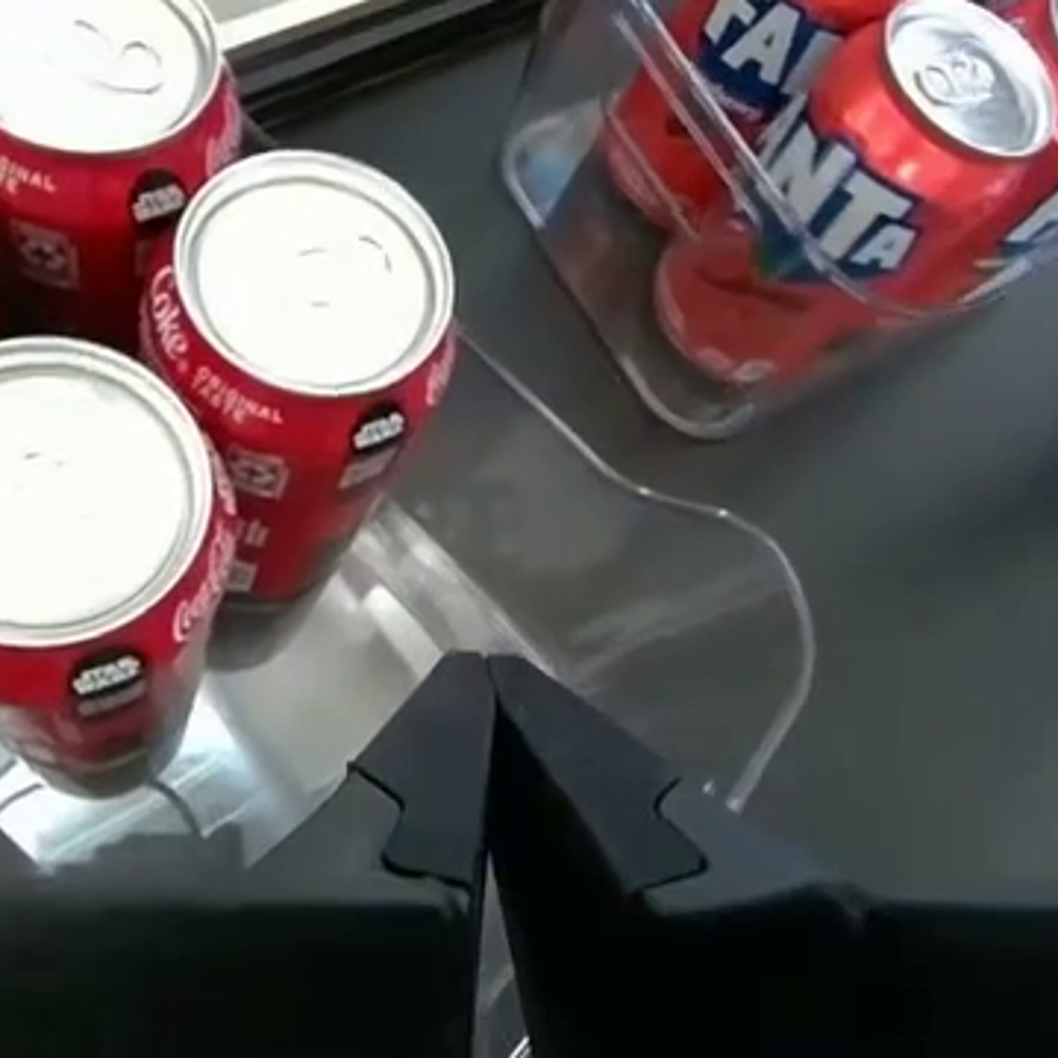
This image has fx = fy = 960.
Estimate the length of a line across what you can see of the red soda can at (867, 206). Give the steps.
True size ≈ 7.0 cm
Edges: (769, 126), (947, 271)
Size in pixels = √((947 - 769)² + (271 - 126)²) = 230 px
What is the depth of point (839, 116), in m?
0.264
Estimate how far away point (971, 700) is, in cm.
34.4
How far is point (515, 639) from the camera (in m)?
0.312
